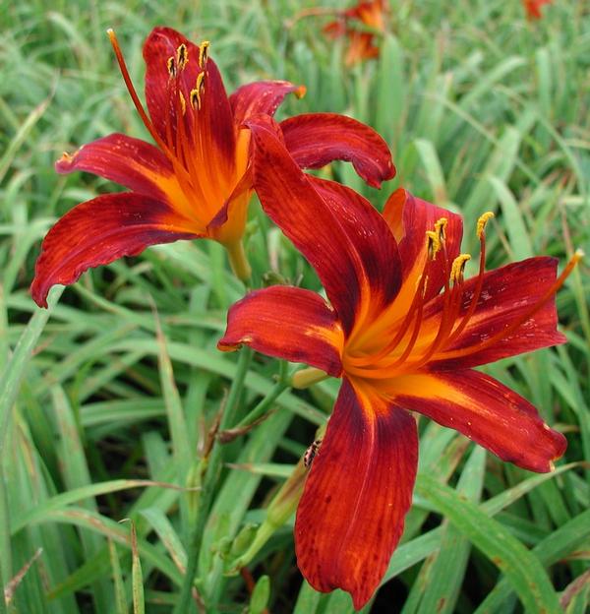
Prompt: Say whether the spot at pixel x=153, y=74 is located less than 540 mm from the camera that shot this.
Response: yes

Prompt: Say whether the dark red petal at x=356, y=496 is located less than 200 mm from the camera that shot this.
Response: no

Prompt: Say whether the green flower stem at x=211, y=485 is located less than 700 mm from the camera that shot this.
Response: yes

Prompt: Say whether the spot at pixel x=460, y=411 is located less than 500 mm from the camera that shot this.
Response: yes

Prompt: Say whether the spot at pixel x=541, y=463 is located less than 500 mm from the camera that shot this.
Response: yes

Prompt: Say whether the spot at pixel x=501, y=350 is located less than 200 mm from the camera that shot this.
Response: no

